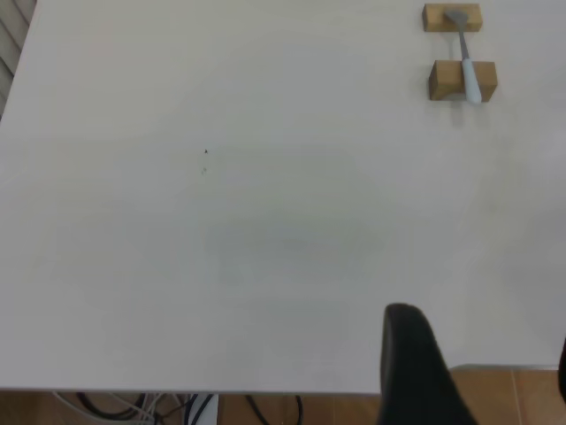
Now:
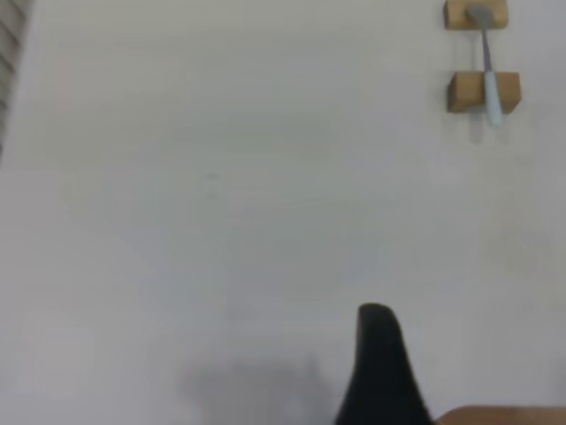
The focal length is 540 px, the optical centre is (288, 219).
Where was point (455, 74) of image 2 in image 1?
[435, 63]
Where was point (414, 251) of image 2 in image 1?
[401, 223]
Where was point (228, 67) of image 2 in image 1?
[221, 61]
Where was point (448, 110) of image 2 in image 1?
[429, 98]
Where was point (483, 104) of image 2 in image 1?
[462, 88]
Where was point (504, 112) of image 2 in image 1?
[483, 96]
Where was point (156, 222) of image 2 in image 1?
[145, 196]
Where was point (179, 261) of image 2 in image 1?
[168, 232]
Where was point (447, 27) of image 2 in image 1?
[425, 30]
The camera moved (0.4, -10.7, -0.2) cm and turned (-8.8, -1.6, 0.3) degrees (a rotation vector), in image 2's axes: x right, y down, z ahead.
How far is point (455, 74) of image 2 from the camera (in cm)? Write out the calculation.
Same point in image 1: (435, 63)
Lens distortion: small
Without the rotation = (435, 63) rotated by (8.8, 1.6, -0.3) degrees = (460, -34)
Disparity in y = -34 - 74 = -108 px
Pixels from centre = -34 - 219 = -253 px
Depth = (focal length × move down - pixels from centre × move ahead) / disparity = (540 × (-10.7) - (-253) × (-0.2)) / (-108) = (-5778 - 50.6) / (-108) = -5828.6 / (-108) = 54.0 cm
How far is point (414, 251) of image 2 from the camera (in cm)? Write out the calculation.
Same point in image 1: (401, 223)
Lens distortion: small
Without the rotation = (401, 223) rotated by (8.8, 1.6, -0.3) degrees = (418, 139)
Disparity in y = 139 - 251 = -112 px
Pixels from centre = 139 - 219 = -80 px
Depth = (focal length × move down - pixels from centre × move ahead) / disparity = (540 × (-10.7) - (-80) × (-0.2)) / (-112) = (-5778 - 16) / (-112) = -5794 / (-112) = 51.7 cm
